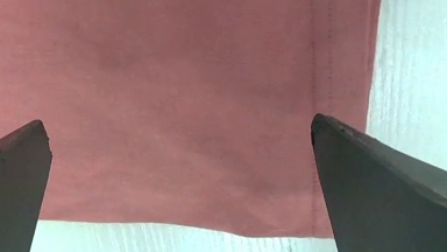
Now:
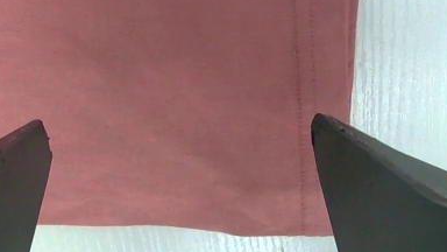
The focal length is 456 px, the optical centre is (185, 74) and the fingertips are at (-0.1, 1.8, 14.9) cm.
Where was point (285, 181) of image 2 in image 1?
[296, 182]
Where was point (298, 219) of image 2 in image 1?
[308, 221]
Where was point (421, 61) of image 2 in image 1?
[446, 59]
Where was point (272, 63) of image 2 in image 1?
[286, 59]
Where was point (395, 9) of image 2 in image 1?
[420, 4]
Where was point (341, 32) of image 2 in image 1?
[362, 27]
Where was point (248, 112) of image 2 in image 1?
[259, 110]
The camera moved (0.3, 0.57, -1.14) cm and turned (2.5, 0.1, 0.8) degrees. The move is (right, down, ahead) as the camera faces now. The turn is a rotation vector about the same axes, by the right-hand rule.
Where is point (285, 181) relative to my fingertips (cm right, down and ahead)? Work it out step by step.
Same point in image 1: (296, 182)
Lens distortion: small
Corrected for the turn = (296, 182) rotated by (-2.5, -0.1, -0.8) degrees = (298, 202)
Disparity in y = 202 − 181 = 21 px
Pixels from centre = 202 − 74 = 128 px
Depth = (focal length × move down − pixels from centre × move ahead) / disparity = (456 × 0.57 − 128 × (-1.14)) / 21 = (259.92 − (-145.92)) / 21 = 405.84 / 21 = 19.3 cm
Right of the camera = (x − centre x) × depth / focal length = (285 − 185) × 19.3 / 456 = 4.2 cm
Down from the camera = (y − centre y) × depth / focal length = (181 − 74) × 19.3 / 456 = 4.5 cm
Offset = (right, down, depth) − fingertips = (4.2, 4.5, 19.3) − (-0.1, 1.8, 14.9) = (4.3, 2.7, 4.4) cm
If I closed now, would that point be between the fingertips? no
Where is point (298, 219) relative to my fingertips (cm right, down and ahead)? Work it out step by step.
Same point in image 1: (308, 221)
Lens distortion: small
Corrected for the turn = (308, 221) rotated by (-2.5, -0.1, -0.8) degrees = (311, 241)
Disparity in y = 241 − 219 = 22 px
Pixels from centre = 241 − 74 = 167 px
Depth = (focal length × move down − pixels from centre × move ahead) / disparity = (456 × 0.57 − 167 × (-1.14)) / 22 = (259.92 − (-190.38)) / 22 = 450.3 / 22 = 20.5 cm
Right of the camera = (x − centre x) × depth / focal length = (298 − 185) × 20.5 / 456 = 5.1 cm
Down from the camera = (y − centre y) × depth / focal length = (219 − 74) × 20.5 / 456 = 6.5 cm
Offset = (right, down, depth) − fingertips = (5.1, 6.5, 20.5) − (-0.1, 1.8, 14.9) = (5.2, 4.7, 5.6) cm
If I closed now, would that point be between the fingertips? no
